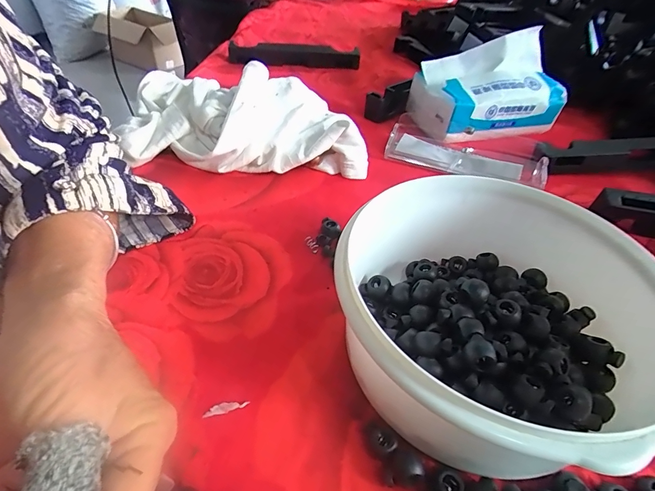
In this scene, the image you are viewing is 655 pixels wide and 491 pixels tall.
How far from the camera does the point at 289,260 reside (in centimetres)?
28.3

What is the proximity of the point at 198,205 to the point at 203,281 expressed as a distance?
0.08 m

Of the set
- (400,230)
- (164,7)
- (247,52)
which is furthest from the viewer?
(164,7)

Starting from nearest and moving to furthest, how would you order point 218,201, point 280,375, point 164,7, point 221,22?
1. point 280,375
2. point 218,201
3. point 221,22
4. point 164,7

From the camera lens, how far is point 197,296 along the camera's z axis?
25.5 centimetres

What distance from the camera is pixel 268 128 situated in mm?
349

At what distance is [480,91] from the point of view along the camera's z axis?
397mm

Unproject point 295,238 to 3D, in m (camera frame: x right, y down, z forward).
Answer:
(-0.025, -0.005, 0.300)

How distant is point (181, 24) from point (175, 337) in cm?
90.8

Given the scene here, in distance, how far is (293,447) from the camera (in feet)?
0.63

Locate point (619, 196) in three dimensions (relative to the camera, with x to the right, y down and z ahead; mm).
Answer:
(244, -41, 315)

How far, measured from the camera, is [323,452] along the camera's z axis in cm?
19.0

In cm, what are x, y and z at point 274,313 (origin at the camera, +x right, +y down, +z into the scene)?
(-3.5, 4.5, 24.9)

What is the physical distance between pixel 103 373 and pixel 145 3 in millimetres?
2259

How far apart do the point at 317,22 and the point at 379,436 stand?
2.592 feet

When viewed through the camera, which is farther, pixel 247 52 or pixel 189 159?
pixel 247 52

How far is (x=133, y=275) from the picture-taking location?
0.26m

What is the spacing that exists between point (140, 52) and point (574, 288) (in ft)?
6.08

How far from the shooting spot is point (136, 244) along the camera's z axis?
278mm

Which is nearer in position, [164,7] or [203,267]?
[203,267]

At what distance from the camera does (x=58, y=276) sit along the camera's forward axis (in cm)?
18.7

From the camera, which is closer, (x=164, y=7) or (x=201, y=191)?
(x=201, y=191)

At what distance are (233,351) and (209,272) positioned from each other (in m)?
0.07
